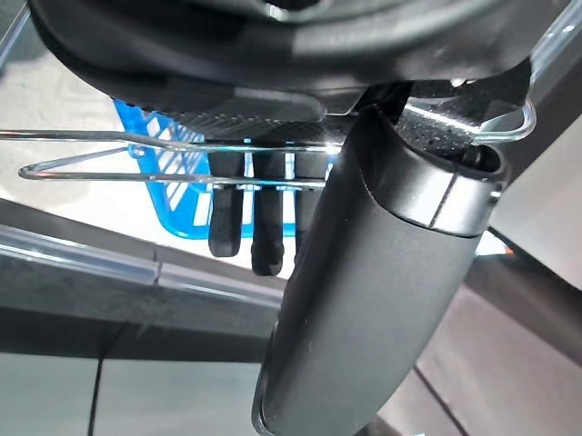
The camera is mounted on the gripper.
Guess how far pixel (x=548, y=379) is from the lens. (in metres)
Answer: About 0.902 m from the camera.
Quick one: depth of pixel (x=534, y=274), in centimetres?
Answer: Roughly 99.4 cm.
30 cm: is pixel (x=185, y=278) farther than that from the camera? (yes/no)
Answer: yes
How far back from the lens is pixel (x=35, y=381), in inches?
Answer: Looks like 25.2 in.
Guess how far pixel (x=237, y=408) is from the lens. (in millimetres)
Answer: Looks like 909 mm.
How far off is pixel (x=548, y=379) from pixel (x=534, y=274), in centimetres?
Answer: roughly 31.6 cm
